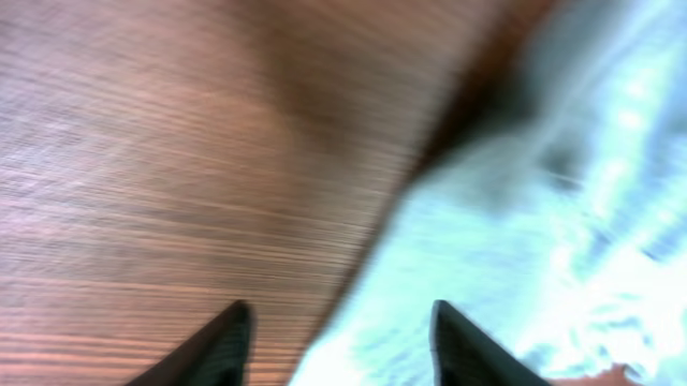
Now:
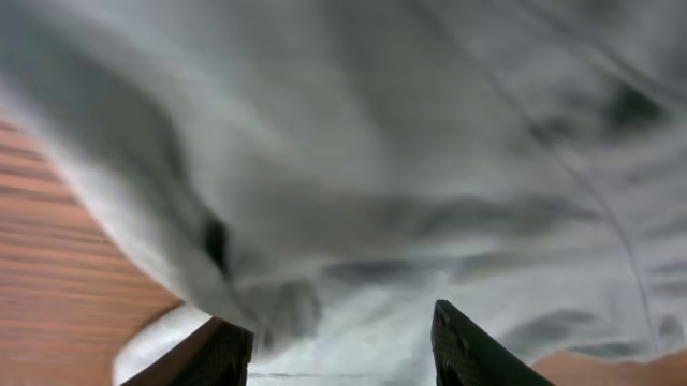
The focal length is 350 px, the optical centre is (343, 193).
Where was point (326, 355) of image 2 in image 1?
out of view
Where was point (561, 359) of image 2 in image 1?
out of view
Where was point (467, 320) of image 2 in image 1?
on the gripper
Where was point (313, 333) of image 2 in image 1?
out of view
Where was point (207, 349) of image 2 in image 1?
on the gripper
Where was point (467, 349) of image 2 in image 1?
on the gripper
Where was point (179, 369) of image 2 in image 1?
on the gripper
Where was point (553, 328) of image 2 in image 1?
out of view
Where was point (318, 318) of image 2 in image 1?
out of view
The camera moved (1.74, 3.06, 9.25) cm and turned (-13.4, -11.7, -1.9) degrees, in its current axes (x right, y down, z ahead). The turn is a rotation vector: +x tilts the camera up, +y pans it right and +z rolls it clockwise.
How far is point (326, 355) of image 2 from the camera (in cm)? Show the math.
Match in image 1: out of view, so can't triangulate
Depth: about 14.6 cm
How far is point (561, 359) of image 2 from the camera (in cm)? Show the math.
Match in image 1: out of view, so can't triangulate
Depth: about 18.6 cm
